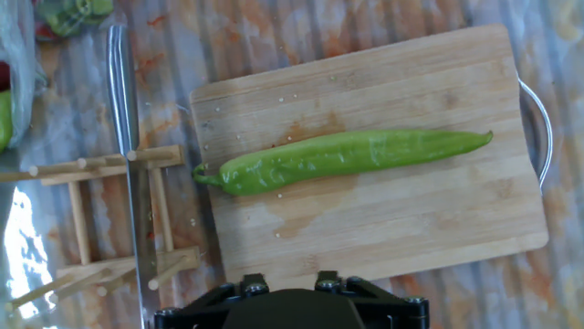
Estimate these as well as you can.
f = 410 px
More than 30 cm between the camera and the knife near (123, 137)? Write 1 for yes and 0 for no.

1

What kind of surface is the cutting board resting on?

It rests on a surface with a mottled pattern in orange, brown and grey.

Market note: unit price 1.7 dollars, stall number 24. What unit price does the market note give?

The unit price given is 1.7 dollars.

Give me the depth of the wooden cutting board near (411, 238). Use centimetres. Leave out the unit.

43.1

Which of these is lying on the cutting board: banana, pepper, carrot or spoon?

Pepper

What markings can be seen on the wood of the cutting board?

The wood has light grain lines and some darker brownish stains.

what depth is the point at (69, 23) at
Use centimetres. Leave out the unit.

44.7

